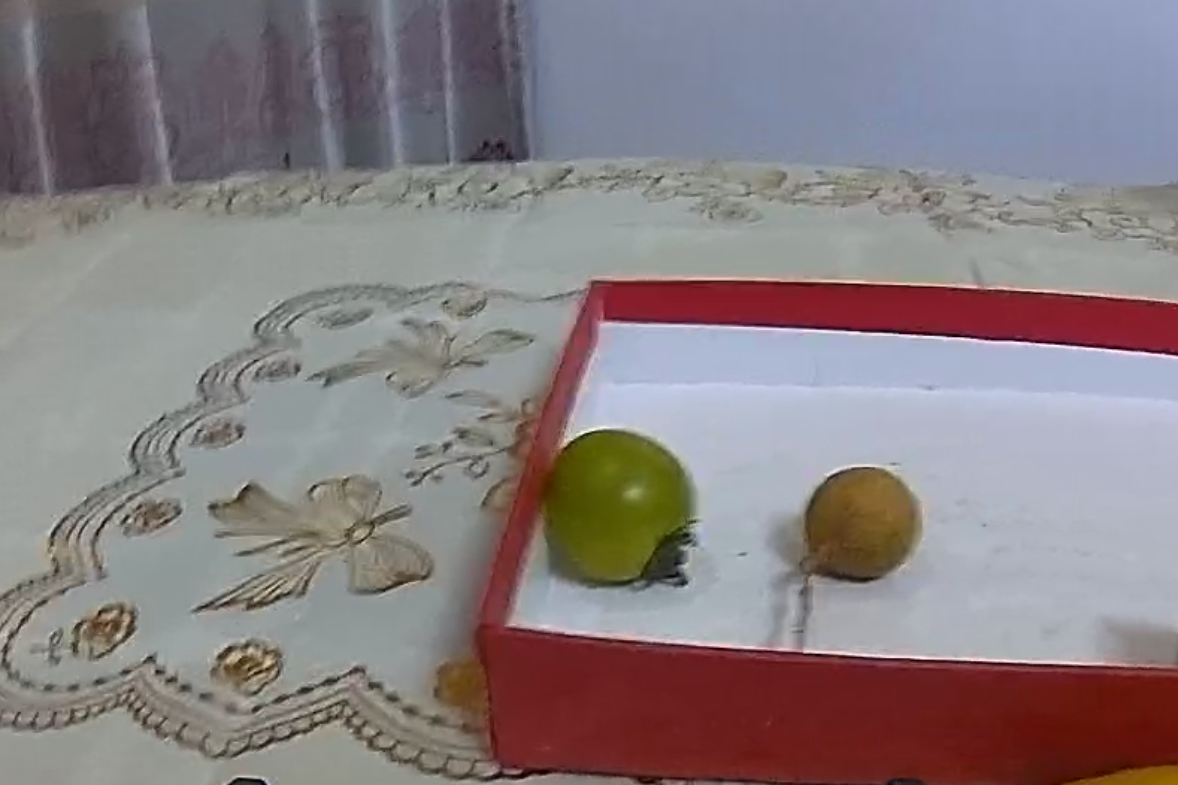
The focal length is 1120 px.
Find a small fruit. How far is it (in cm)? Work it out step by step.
Position in the image: (857, 515)
Opposite edges: (803, 523), (920, 523)
Apparent size = 920 - 803 = 117 px
Actual size ≈ 2.7 cm
Depth = focal length × actual size / apparent size = 1120 × 2.7 / 117 = 25.8 cm
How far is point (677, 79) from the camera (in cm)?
126.6
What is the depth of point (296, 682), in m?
0.24
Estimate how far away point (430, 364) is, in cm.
38.6
